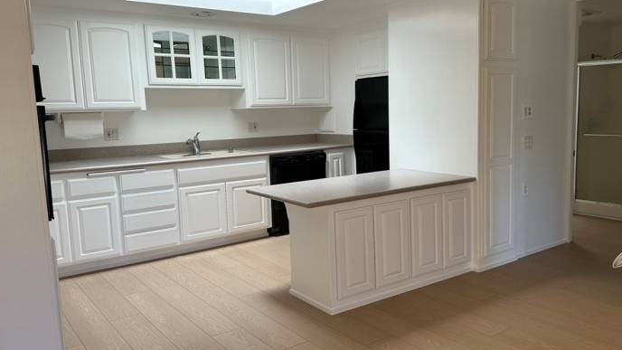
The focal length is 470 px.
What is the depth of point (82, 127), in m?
4.164
